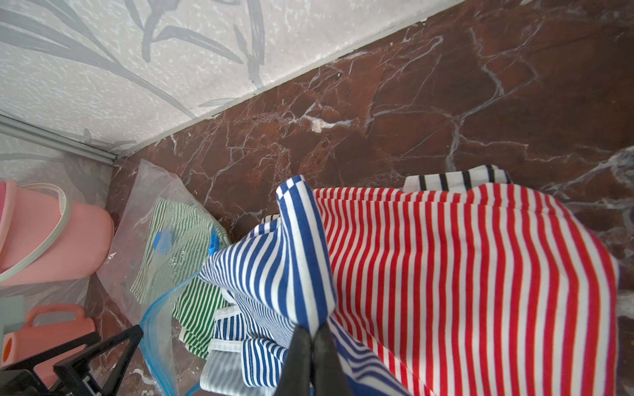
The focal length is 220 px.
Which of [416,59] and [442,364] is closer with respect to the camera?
[442,364]

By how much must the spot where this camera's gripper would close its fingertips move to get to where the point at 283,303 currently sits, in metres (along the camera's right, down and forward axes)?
(-0.012, -0.009, -0.001)

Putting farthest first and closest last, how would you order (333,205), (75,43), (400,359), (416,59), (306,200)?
(75,43) → (416,59) → (333,205) → (400,359) → (306,200)

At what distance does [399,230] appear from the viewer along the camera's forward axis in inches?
8.34

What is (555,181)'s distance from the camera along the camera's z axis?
0.669ft

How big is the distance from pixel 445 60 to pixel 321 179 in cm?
20.6

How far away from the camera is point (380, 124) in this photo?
29.6cm

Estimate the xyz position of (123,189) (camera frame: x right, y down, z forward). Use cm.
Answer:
(-50.2, -2.4, 60.3)

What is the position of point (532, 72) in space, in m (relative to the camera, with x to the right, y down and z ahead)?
(0.230, -0.122, 0.229)

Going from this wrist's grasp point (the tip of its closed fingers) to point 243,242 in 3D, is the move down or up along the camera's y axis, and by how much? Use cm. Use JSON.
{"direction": "up", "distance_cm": 2.3}

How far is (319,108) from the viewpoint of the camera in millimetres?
349

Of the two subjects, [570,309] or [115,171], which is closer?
[570,309]

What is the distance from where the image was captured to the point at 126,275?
1.638 feet

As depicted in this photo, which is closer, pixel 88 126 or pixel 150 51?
pixel 150 51

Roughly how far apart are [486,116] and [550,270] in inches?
6.16

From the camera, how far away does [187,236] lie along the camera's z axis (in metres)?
0.425

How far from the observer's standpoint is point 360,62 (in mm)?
331

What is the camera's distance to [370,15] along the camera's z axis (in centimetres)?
32.6

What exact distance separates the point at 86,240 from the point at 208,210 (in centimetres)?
33.6

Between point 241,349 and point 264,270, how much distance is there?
0.183 meters

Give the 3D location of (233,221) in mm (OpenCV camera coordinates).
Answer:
(-131, 36, 383)

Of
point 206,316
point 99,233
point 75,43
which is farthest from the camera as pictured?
point 99,233

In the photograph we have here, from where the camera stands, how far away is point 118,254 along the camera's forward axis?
21.09 inches

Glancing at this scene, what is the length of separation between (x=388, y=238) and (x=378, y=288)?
0.147 ft

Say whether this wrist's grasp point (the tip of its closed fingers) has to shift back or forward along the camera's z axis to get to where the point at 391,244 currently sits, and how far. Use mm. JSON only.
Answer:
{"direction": "forward", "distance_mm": 119}

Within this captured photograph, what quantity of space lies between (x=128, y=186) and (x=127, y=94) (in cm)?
23.3

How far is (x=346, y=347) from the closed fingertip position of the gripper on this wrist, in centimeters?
1.9
